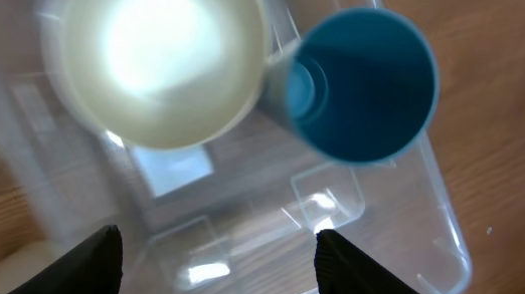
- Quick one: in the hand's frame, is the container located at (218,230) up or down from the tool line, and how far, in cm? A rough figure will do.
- It's 20cm down.
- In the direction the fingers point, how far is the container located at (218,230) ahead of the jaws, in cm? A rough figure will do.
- Something like 22cm.
